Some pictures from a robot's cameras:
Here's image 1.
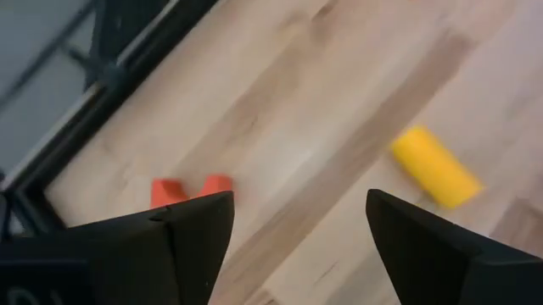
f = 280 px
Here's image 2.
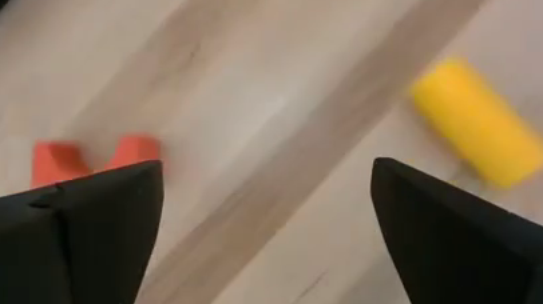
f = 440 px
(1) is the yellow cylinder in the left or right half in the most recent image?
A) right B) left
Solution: A
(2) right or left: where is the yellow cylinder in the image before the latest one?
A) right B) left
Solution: A
